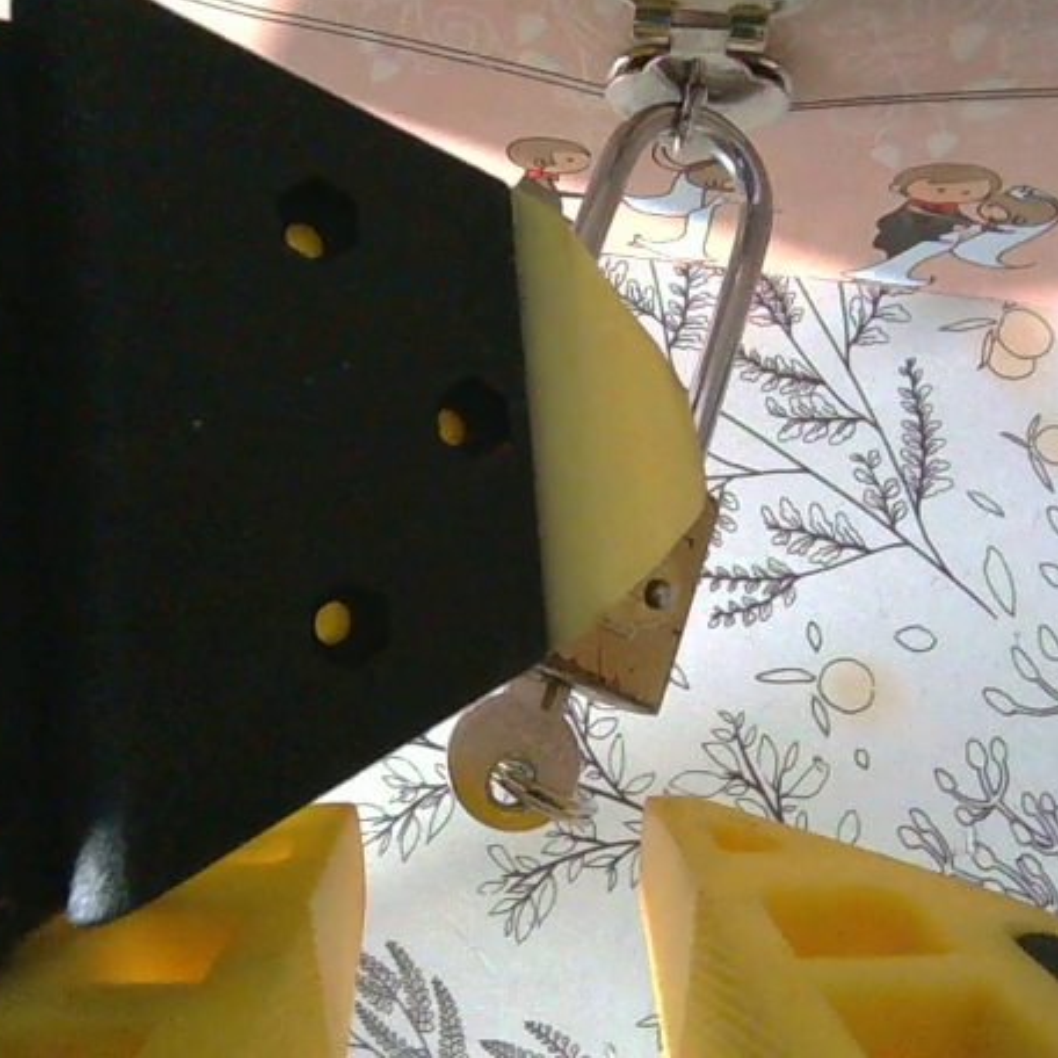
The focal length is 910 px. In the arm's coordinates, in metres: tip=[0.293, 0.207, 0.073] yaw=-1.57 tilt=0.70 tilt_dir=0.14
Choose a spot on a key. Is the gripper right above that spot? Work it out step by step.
Key: pixel (520, 757)
Spot straight below the gripper: (541, 801)
Error right in the image ≈ 0.002 m
Error up in the image ≈ 0.009 m
Image right, in the arm's axes = (cos(yaw), sin(yaw)) = (cos(-1.57), sin(-1.57)) = (0.001, -1.000)
Image up, in the arm's axes = (-sin(yaw), cos(yaw)) = (1.000, 0.001)
Move = error right × image right + error up × image up = 0.002 × (0.001, -1.000) + 0.009 × (1.000, 0.001) = (0.009, -0.002) m
Target = tip + move = (0.293, 0.207) + (0.009, -0.002) = (0.302, 0.205) m
Length of the move = √(0.009² + (-0.002)²) = 0.009 m
Lined up (within 0.02 m)? 0.009 < 0.02, so yes
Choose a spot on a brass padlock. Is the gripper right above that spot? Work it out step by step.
Brass padlock: pixel (653, 613)
Spot straight below the gripper: (541, 801)
Error right in the image ≈ 0.016 m
Error up in the image ≈ 0.023 m
Image right, in the arm's axes = (cos(yaw), sin(yaw)) = (cos(-1.57), sin(-1.57)) = (0.001, -1.000)
Image up, in the arm's axes = (-sin(yaw), cos(yaw)) = (1.000, 0.001)
Move = error right × image right + error up × image up = 0.016 × (0.001, -1.000) + 0.023 × (1.000, 0.001) = (0.023, -0.016) m
Target = tip + move = (0.293, 0.207) + (0.023, -0.016) = (0.316, 0.191) m
Length of the move = √(0.023² + (-0.016)²) = 0.028 m
Lined up (within 0.02 m)? 0.028 ≥ 0.02, so no
